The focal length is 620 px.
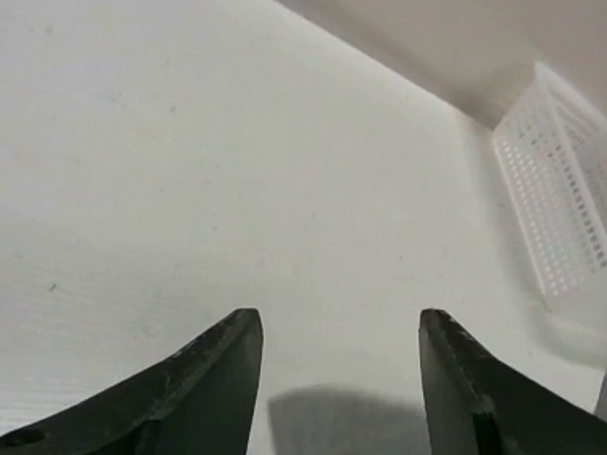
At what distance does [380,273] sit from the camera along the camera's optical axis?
52.8cm

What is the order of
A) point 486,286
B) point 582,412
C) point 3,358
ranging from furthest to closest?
point 486,286
point 3,358
point 582,412

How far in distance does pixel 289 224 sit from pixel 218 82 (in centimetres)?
13.1

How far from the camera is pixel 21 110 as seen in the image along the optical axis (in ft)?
1.261

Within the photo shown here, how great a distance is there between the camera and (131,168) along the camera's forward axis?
415mm

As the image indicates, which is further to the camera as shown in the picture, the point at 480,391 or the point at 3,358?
the point at 3,358

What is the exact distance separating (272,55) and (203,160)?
169mm

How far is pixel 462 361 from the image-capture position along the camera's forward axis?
0.103 metres

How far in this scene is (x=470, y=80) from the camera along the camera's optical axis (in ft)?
2.628

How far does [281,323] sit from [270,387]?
49mm

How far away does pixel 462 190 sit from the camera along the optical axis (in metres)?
0.699

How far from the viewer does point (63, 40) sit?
0.431 m

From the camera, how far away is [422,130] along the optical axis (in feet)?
2.322

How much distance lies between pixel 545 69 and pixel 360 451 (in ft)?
1.890

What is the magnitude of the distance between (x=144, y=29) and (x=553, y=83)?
1.763 ft

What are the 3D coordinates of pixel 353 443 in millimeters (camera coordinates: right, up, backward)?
(35, -148, -419)

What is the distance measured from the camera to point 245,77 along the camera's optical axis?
0.540 metres

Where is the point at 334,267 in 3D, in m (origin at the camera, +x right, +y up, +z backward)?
(0.026, -0.032, -0.496)

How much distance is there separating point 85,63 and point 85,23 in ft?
0.122

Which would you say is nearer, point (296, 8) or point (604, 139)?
point (296, 8)

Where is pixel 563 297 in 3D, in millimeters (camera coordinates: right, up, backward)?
(293, -79, -677)

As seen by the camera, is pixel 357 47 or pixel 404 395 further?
pixel 357 47

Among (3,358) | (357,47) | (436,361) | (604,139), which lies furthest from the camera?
(604,139)
